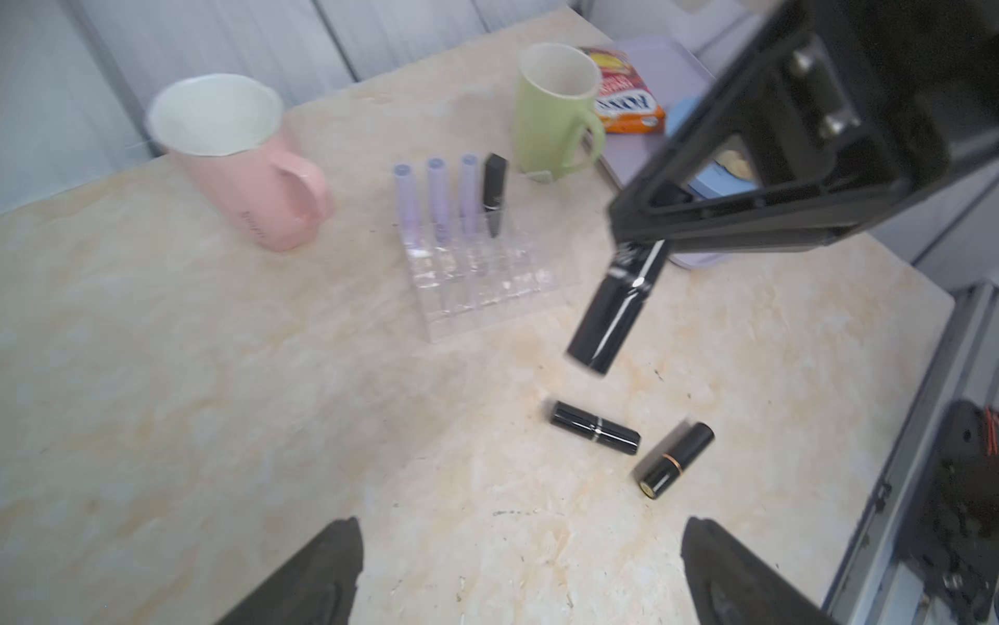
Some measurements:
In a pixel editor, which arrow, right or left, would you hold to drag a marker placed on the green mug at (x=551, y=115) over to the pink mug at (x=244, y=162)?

Left.

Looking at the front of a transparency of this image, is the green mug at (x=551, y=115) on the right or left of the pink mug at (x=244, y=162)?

Right.

